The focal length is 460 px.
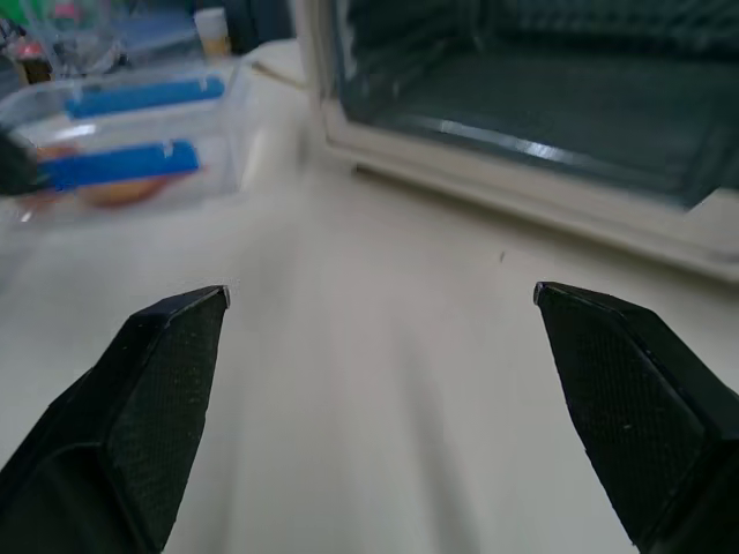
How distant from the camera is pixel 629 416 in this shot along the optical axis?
6.9cm

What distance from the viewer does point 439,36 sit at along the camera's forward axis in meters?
0.37

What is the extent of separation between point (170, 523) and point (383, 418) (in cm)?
13.2

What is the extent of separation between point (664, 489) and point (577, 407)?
22mm

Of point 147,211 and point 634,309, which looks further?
point 147,211

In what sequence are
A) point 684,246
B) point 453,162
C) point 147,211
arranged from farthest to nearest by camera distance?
point 147,211, point 453,162, point 684,246

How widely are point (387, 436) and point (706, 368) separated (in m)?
0.14

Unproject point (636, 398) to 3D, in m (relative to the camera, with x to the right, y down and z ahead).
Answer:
(0.041, 0.019, 0.068)

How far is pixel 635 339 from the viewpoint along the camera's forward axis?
7.0cm

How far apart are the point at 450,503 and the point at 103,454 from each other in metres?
0.14

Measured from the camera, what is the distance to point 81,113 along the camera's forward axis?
386mm

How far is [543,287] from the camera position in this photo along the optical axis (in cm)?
10.1

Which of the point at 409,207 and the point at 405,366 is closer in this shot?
the point at 405,366

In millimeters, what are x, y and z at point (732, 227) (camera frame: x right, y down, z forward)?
(153, -20, 185)

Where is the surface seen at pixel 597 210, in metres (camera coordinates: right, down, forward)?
(0.118, -0.033, 0.227)

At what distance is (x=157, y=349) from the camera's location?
0.07m

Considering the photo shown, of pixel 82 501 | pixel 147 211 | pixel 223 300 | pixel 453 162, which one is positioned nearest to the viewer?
pixel 82 501

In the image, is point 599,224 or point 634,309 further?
point 599,224

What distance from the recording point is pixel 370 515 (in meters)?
0.17

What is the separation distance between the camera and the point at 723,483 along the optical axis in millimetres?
56

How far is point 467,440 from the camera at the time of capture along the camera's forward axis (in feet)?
0.60

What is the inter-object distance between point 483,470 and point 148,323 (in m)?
0.14
